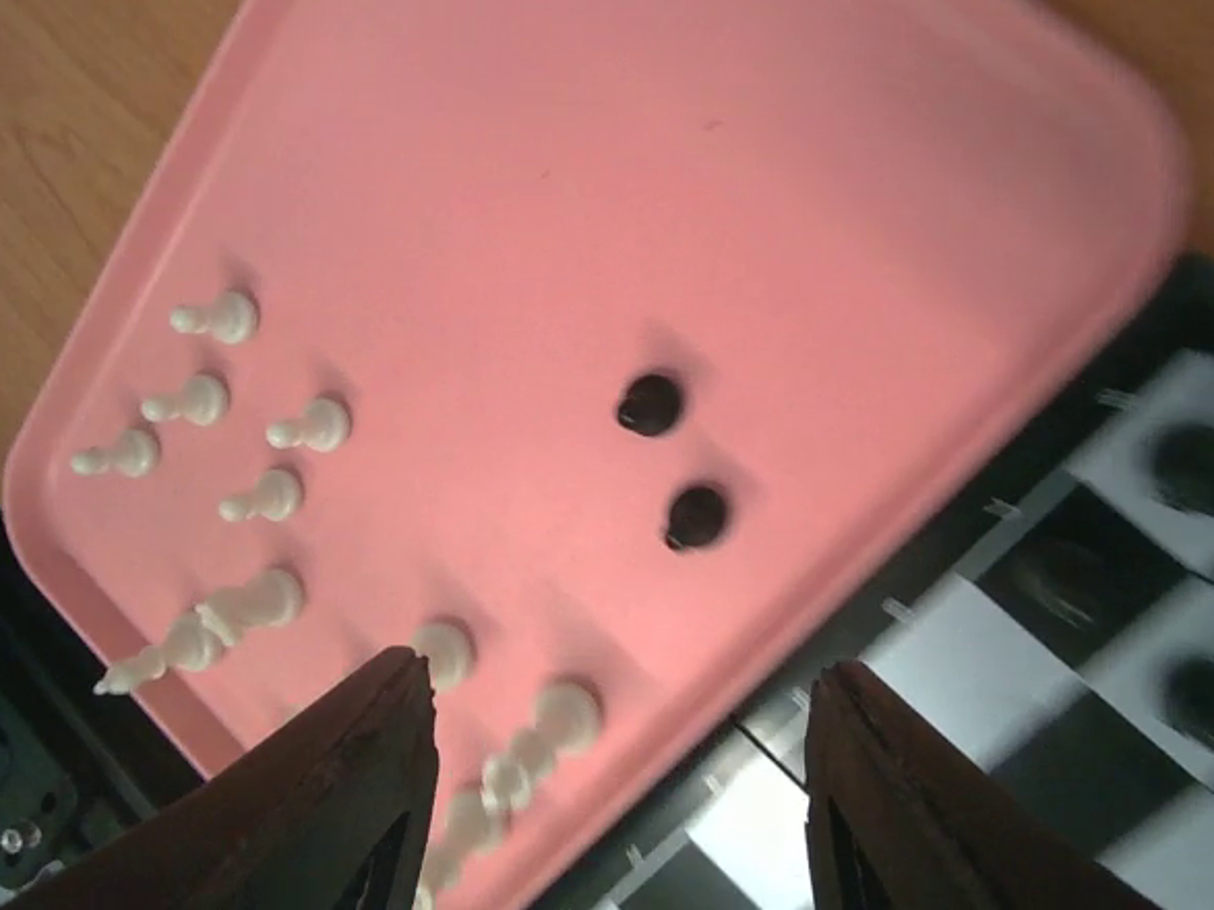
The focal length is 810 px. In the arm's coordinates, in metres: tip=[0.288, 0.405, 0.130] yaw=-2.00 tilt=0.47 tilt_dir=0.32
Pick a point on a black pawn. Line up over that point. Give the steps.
Black pawn: pixel (697, 511)
Where the gripper would land: (778, 505)
Gap right in the image: about -0.019 m
Gap up in the image: about -0.001 m
Image right, in the arm's axes = (cos(yaw), sin(yaw)) = (cos(-2.00), sin(-2.00)) = (-0.416, -0.909)
Image up, in the arm's axes = (-sin(yaw), cos(yaw)) = (0.909, -0.416)
Move = gap right * image right + gap up * image up = -0.019 * (-0.416, -0.909) + (-0.001) * (0.909, -0.416) = (0.007, 0.018) m
Target = tip + move = (0.288, 0.405) + (0.007, 0.018) = (0.295, 0.423) m
Distance to move = sqrt(0.007^2 + 0.018^2) = 0.019 m
Lined up before the move (within 0.02 m)? 0.019 < 0.02, so yes
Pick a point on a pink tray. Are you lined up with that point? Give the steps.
Pink tray: pixel (509, 166)
Where the gripper would land: (778, 505)
Gap right in the image: about -0.073 m
Gap up in the image: about 0.085 m
Image right, in the arm's axes = (cos(yaw), sin(yaw)) = (cos(-2.00), sin(-2.00)) = (-0.416, -0.909)
Image up, in the arm's axes = (-sin(yaw), cos(yaw)) = (0.909, -0.416)
Move = gap right * image right + gap up * image up = -0.073 * (-0.416, -0.909) + 0.085 * (0.909, -0.416) = (0.108, 0.031) m
Target = tip + move = (0.288, 0.405) + (0.108, 0.031) = (0.396, 0.436) m
Distance to move = sqrt(0.108^2 + 0.031^2) = 0.112 m
Lined up (within 0.02 m)? 0.112 >= 0.02, so no
